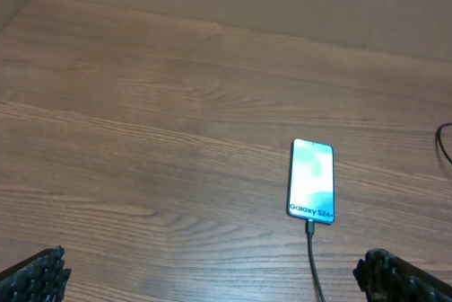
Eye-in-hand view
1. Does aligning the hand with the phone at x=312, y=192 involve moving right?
yes
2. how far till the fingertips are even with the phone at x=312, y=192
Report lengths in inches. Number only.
13.5
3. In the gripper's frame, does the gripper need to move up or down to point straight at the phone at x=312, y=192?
down
